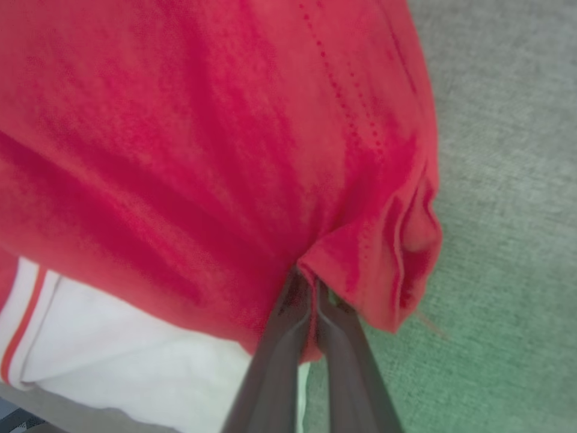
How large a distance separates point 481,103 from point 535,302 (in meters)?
0.057

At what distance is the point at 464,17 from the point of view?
0.070 metres

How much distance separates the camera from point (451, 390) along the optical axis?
0.294ft

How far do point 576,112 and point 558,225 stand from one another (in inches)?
1.11

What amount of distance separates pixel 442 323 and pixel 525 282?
0.025 metres

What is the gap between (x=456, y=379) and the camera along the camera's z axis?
89 mm

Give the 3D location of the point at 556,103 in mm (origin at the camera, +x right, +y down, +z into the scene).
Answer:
(65, -27, 67)

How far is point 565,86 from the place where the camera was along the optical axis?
0.066 m

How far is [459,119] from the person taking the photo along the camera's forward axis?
0.244 ft

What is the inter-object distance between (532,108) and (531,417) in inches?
3.55

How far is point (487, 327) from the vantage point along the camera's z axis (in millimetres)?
83

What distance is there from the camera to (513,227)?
0.076 m

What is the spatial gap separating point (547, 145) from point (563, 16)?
30mm

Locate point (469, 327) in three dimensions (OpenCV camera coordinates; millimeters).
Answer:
(54, 33, 85)

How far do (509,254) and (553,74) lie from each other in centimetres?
4.6

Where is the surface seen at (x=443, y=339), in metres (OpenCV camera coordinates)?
(0.047, 0.037, 0.088)

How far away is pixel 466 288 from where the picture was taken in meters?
0.083

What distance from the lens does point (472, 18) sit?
70 millimetres
